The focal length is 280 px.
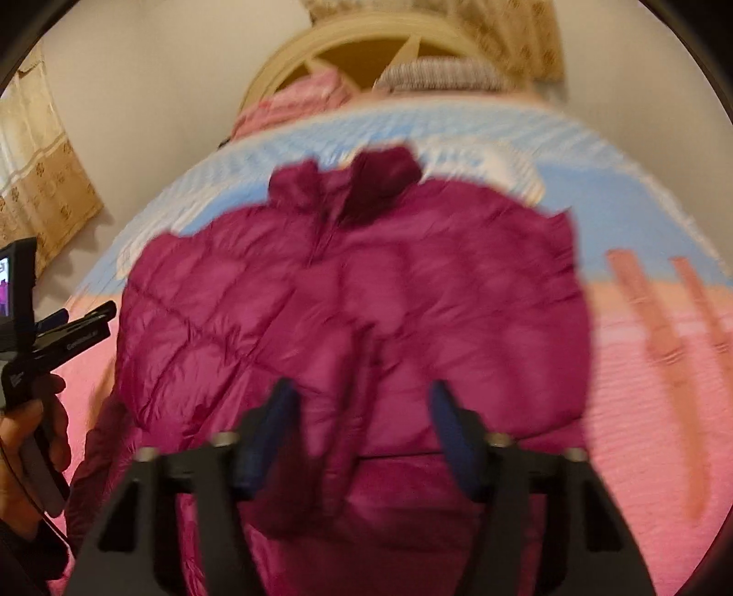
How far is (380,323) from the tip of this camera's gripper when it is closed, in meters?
0.044

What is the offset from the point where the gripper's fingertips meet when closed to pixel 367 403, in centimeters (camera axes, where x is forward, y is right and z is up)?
(0.3, 0.3, -0.7)

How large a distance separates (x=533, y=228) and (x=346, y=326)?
0.170 m

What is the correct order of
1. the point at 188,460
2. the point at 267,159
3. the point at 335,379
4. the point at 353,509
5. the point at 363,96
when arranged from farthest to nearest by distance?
1. the point at 363,96
2. the point at 267,159
3. the point at 335,379
4. the point at 353,509
5. the point at 188,460

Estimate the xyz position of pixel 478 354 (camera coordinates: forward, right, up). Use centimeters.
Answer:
(12.7, 5.8, -2.0)

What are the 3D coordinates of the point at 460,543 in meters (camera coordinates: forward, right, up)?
(0.084, 0.044, -0.099)

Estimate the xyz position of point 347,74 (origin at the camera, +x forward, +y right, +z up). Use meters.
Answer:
(1.138, -0.060, 1.328)

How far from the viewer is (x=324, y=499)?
10.8 cm

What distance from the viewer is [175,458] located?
6.2 cm

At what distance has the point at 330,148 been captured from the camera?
0.511 m

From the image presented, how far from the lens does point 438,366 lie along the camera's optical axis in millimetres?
130

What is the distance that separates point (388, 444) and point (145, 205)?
2.065 metres

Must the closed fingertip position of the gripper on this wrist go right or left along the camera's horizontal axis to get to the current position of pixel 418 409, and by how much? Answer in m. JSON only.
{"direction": "right", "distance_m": 0.026}

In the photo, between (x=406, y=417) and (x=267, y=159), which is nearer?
(x=406, y=417)

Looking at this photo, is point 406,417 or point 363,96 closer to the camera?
point 406,417

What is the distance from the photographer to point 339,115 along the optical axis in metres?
0.790

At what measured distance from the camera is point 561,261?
0.157 metres

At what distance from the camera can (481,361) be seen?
0.406 ft

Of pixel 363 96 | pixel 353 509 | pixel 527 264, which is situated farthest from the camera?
pixel 363 96

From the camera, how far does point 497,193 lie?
0.231 meters

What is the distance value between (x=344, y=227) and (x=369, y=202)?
0.033 metres

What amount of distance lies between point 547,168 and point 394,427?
0.424m

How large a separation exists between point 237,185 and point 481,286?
530mm

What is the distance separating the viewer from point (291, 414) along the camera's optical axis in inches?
3.98

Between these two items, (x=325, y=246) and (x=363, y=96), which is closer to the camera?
(x=325, y=246)

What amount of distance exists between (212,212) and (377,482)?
1.592 ft

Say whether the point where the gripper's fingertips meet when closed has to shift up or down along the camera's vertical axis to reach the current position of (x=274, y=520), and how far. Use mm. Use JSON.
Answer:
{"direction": "down", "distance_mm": 57}
